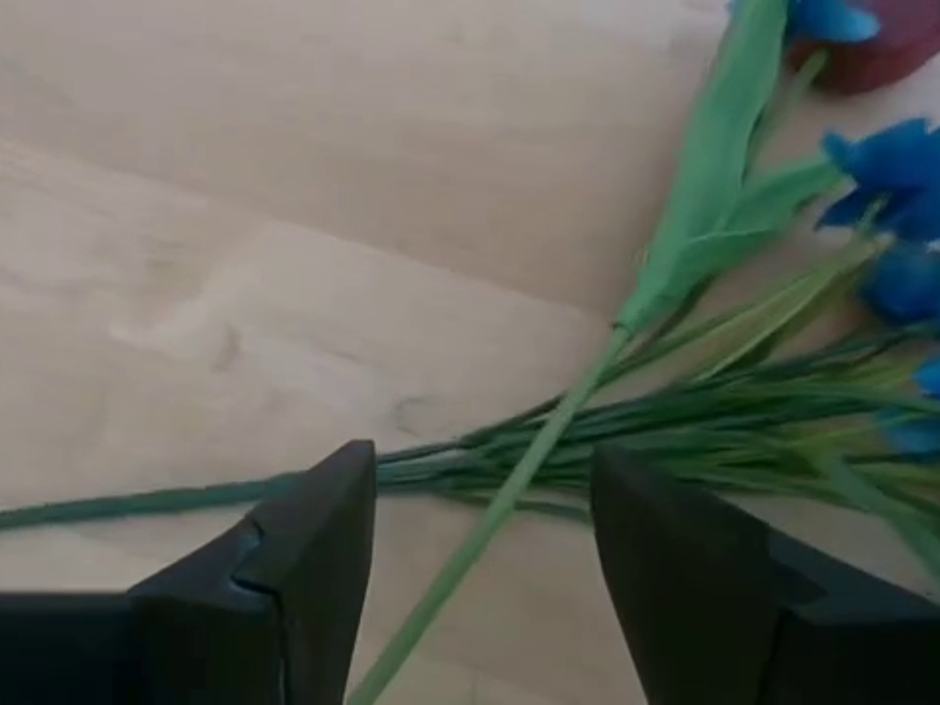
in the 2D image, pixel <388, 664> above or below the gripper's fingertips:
below
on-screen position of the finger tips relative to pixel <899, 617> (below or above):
above
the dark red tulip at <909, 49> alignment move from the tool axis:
right: 128 millimeters, up: 75 millimeters
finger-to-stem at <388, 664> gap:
62 millimeters
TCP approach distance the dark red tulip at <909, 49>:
105 millimeters
